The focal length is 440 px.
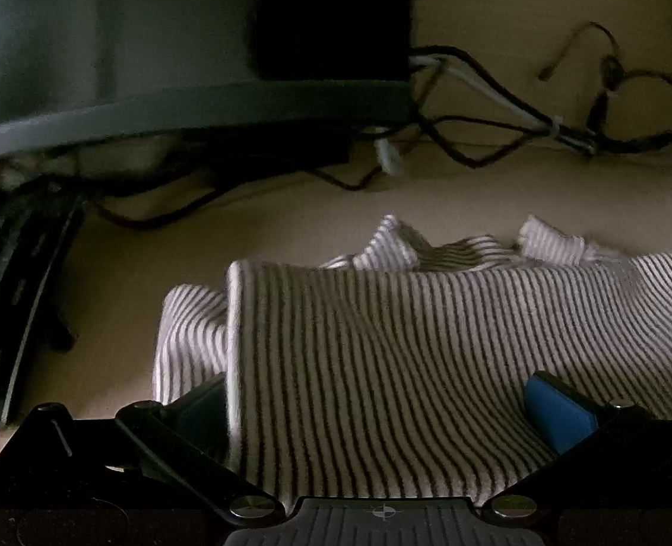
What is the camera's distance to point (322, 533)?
2.24 inches

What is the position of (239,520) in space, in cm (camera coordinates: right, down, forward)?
(-1.6, 3.9, 6.2)

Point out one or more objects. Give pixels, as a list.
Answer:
- dark monitor (156,26)
- striped black-and-white garment (438,340)

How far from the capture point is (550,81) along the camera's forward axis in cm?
32.1

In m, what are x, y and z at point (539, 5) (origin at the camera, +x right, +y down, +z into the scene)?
(0.158, -0.217, 0.281)

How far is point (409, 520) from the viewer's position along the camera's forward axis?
2.30 inches

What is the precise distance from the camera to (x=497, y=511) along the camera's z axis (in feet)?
0.188

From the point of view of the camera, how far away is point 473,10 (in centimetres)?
29.0

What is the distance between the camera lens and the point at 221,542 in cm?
5.6

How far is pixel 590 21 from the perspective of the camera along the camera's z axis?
0.927 feet

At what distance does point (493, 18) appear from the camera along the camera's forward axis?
0.958 feet

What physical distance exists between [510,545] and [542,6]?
0.371m

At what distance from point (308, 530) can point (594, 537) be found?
0.043 meters
